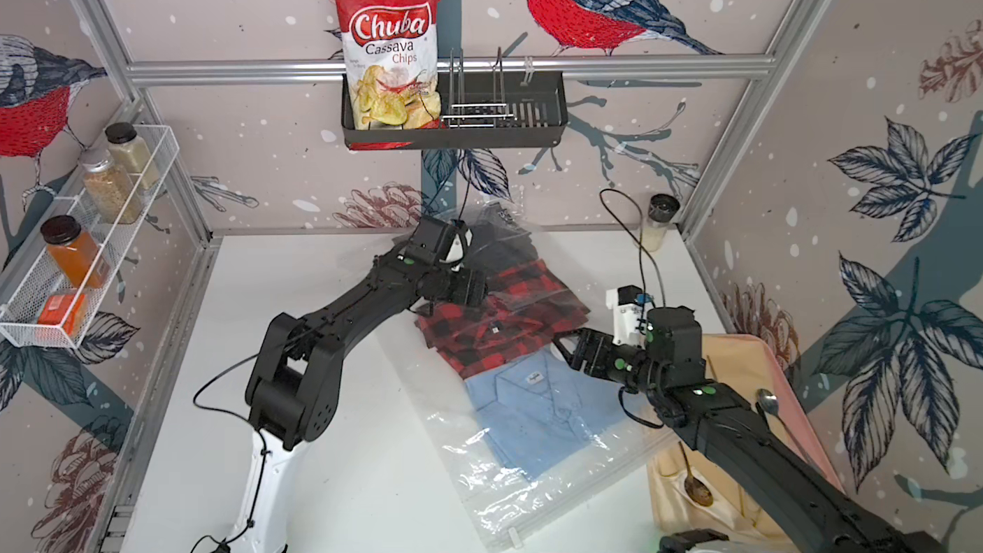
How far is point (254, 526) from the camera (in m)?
0.62
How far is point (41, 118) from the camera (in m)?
0.78
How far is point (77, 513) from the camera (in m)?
0.83
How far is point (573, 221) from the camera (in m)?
1.27
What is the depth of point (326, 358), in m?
0.56
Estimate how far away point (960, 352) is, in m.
0.65
